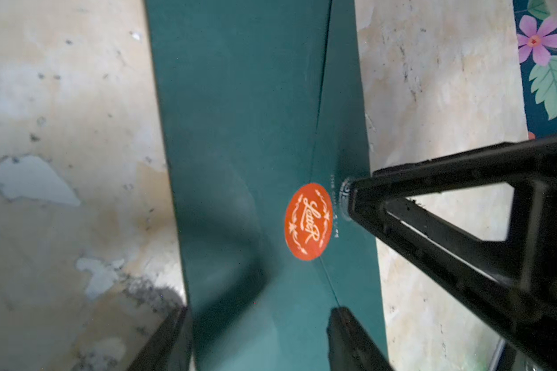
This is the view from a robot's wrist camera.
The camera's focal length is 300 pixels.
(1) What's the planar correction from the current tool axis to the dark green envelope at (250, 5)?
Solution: left 0.6 centimeters; up 8.4 centimeters
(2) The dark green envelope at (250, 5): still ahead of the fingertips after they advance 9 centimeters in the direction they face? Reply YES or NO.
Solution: NO
